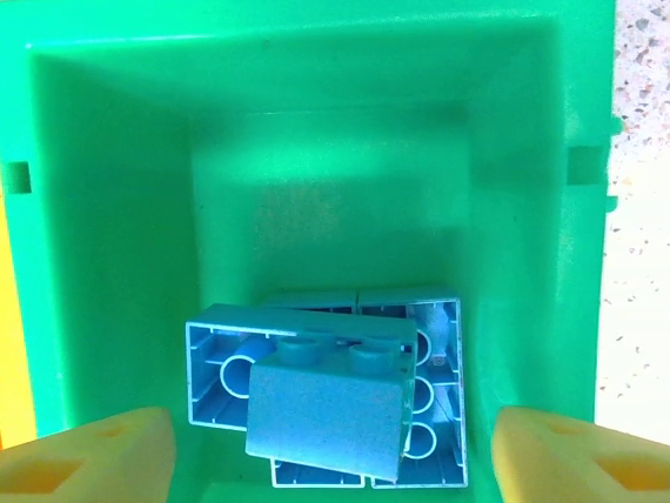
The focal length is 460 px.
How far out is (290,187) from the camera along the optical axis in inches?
6.51

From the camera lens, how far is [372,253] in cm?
16.6

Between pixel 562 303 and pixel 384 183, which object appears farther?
pixel 384 183

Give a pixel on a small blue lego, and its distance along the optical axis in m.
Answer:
(327,416), 0.107 m

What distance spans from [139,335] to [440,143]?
0.369 feet

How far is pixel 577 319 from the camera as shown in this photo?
8.8cm

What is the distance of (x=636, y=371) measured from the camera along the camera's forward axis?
0.538 ft

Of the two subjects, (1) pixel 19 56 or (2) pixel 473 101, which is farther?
(2) pixel 473 101

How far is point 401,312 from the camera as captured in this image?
0.141 metres

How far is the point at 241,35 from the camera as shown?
8.8cm

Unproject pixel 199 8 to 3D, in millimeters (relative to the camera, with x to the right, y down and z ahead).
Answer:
(-26, -46, 87)

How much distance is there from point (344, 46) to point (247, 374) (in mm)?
89

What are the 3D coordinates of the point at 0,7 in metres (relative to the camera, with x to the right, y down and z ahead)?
(-0.066, -0.048, 0.089)

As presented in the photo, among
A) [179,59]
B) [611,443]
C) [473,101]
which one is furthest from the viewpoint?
[473,101]

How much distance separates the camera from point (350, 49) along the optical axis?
9.8cm

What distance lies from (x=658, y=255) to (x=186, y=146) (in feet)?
0.548

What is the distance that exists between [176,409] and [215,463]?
4.6cm

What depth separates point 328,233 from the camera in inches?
6.56
